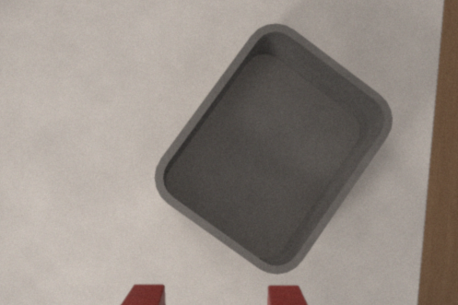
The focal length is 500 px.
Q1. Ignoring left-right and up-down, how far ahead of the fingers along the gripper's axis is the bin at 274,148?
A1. 351 millimetres

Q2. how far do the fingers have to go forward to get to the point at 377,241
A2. 335 millimetres

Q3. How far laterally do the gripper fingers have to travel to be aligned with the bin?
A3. Right: 40 millimetres

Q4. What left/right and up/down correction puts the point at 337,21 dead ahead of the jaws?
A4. Right: 103 millimetres, up: 85 millimetres

